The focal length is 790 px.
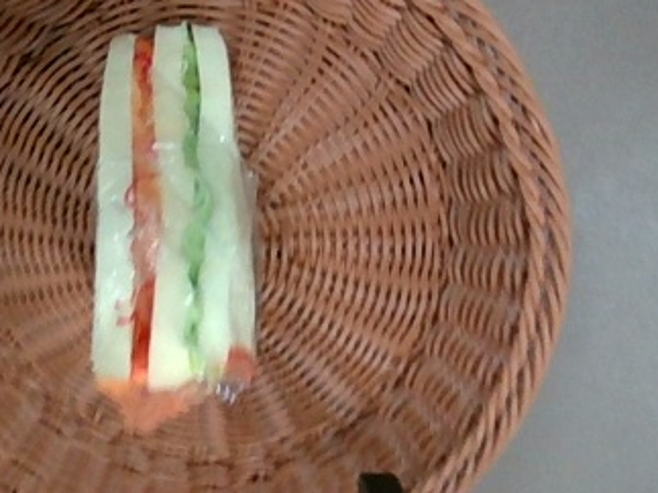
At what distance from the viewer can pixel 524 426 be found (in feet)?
1.246

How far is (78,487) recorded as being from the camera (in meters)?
0.353

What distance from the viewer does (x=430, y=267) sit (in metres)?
0.349

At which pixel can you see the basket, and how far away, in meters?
(404, 231), 0.343 meters

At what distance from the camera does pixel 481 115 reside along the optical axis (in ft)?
0.978

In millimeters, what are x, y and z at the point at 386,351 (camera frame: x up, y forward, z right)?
(-46, 357, 24)

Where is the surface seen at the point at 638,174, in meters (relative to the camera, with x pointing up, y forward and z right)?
(0.031, 0.351, 0.131)

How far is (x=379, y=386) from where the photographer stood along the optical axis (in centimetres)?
36.1

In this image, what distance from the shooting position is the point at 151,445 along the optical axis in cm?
36.8

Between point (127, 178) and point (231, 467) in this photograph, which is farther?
point (231, 467)

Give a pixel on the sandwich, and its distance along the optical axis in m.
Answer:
[172,210], 0.257 m

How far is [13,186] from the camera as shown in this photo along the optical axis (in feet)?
1.114

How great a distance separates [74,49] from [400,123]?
0.141 metres

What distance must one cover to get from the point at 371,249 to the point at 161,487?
0.147 m

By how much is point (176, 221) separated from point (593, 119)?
7.47 inches

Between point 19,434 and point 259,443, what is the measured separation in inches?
4.35

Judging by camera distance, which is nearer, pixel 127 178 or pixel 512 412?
pixel 127 178

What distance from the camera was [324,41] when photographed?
12.79 inches

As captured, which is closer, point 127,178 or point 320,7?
point 127,178
